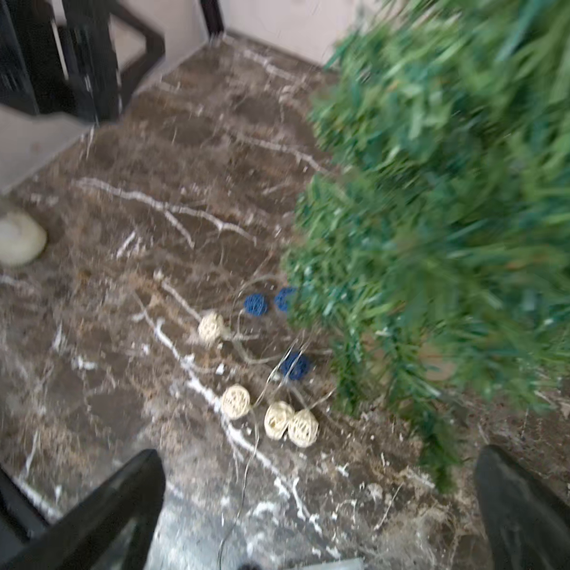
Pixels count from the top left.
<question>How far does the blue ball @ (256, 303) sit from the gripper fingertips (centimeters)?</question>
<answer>31.0</answer>
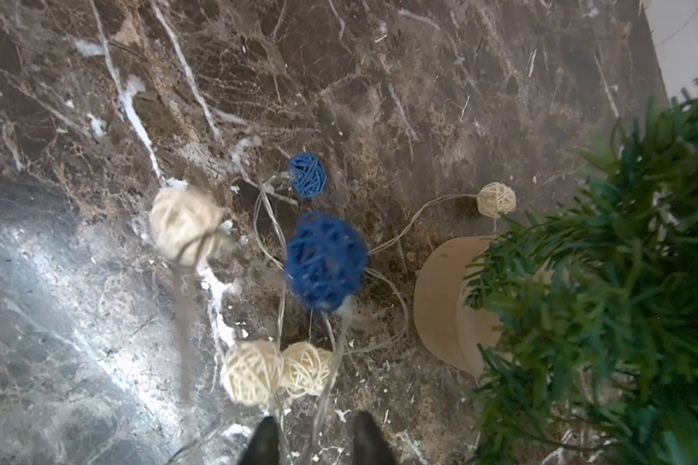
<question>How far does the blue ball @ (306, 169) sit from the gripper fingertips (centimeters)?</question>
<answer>17.1</answer>
